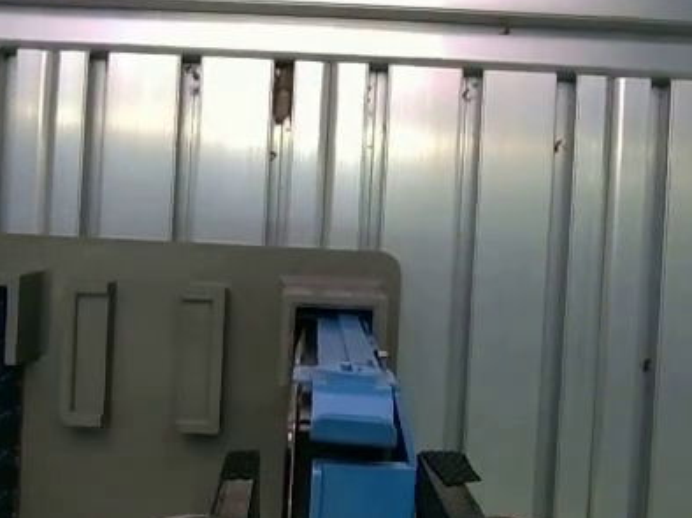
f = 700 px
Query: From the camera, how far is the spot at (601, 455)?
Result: Depth: 309 mm.
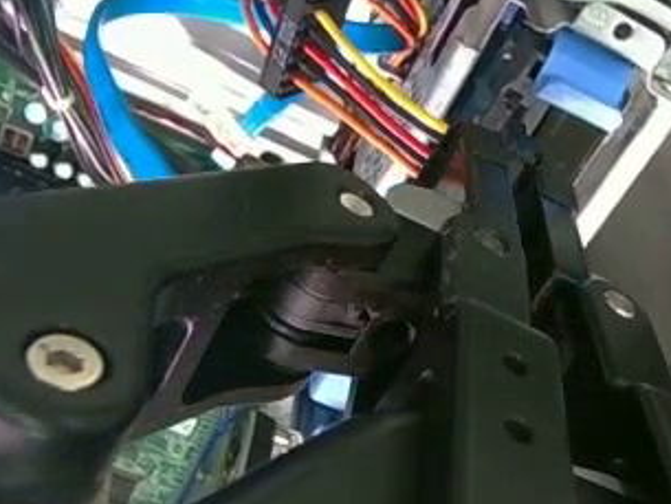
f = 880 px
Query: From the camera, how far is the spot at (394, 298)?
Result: Depth: 111 mm.
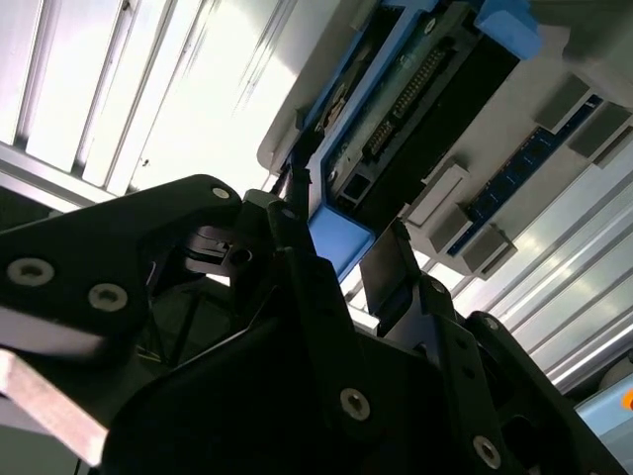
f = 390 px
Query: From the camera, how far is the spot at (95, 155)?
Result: Depth: 281 mm.
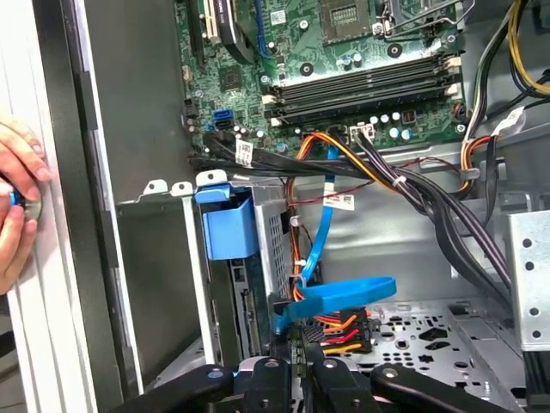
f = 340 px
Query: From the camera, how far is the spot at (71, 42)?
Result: Depth: 182 mm.
